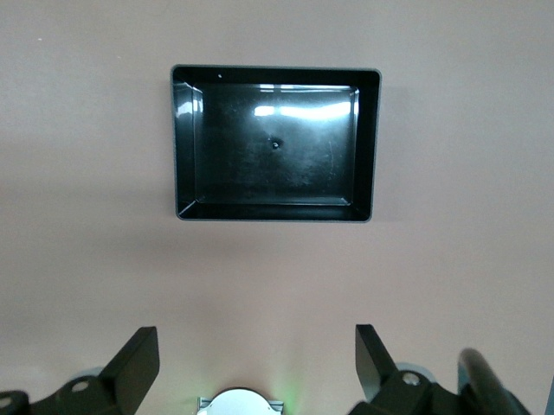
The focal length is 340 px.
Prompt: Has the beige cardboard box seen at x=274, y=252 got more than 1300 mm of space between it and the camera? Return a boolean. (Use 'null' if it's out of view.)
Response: null

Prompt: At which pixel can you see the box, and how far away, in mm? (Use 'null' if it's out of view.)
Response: x=260, y=164, 632 mm

